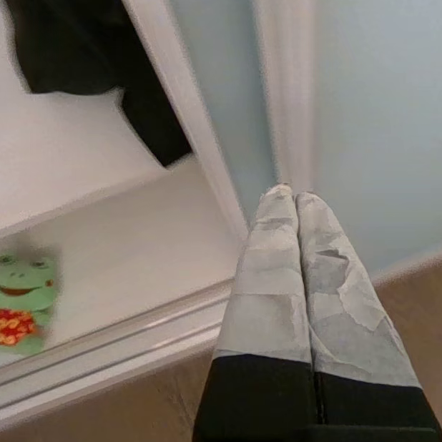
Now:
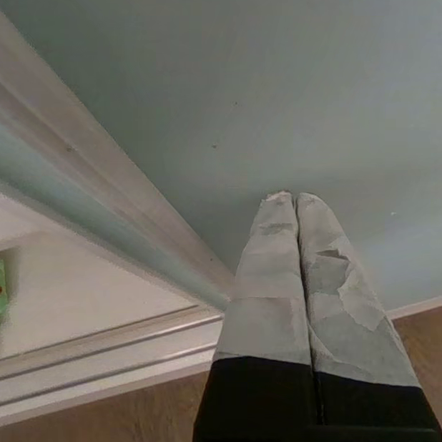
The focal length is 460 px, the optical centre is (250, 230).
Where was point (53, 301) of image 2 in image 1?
[96, 291]
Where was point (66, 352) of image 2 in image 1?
[111, 335]
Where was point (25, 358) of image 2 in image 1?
[74, 344]
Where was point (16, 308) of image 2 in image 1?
[63, 301]
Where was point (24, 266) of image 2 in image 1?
[66, 264]
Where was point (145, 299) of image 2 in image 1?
[177, 281]
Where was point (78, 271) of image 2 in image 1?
[115, 264]
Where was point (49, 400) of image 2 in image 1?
[100, 378]
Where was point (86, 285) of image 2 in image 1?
[124, 274]
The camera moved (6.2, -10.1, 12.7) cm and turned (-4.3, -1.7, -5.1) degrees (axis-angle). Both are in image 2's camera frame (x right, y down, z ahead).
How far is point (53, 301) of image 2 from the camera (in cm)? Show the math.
In image 1: (96, 291)
Lens distortion: small
Without the rotation = (96, 291) rotated by (4.3, 1.7, 5.1) degrees = (109, 243)
Disparity in y = 243 − 301 = -58 px
Pixels from centre = 243 − 230 = 13 px
Depth = (focal length × move down − pixels from centre × move ahead) / disparity = (460 × (-10.1) − 13 × 12.7) / (-58) = (-4646 − 165.1) / (-58) = -4811.1 / (-58) = 83.0 cm
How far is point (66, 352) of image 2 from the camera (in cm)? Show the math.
In image 1: (111, 335)
Lens distortion: small
Without the rotation = (111, 335) rotated by (4.3, 1.7, 5.1) degrees = (120, 287)
Disparity in y = 287 − 352 = -65 px
Pixels from centre = 287 − 230 = 57 px
Depth = (focal length × move down − pixels from centre × move ahead) / disparity = (460 × (-10.1) − 57 × 12.7) / (-65) = (-4646 − 723.9) / (-65) = -5369.9 / (-65) = 82.6 cm
